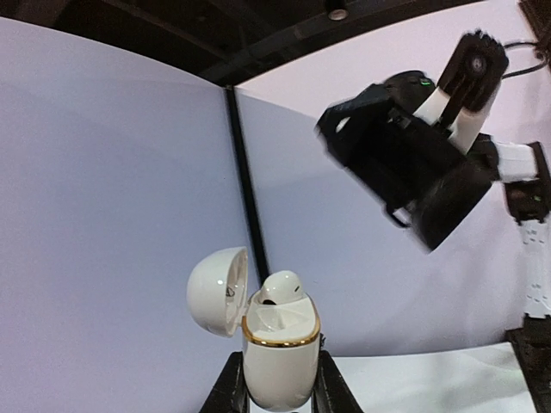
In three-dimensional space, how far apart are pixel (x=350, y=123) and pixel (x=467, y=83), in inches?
Around 3.5in, point to point.
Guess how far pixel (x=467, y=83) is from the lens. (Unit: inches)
6.0in from the camera.
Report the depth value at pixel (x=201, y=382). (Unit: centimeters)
Around 64.4cm.
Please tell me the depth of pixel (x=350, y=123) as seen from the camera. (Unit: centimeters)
Approximately 17.7cm.
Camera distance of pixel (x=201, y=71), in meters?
Maybe 2.685m.
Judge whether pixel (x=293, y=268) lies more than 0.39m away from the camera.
Yes
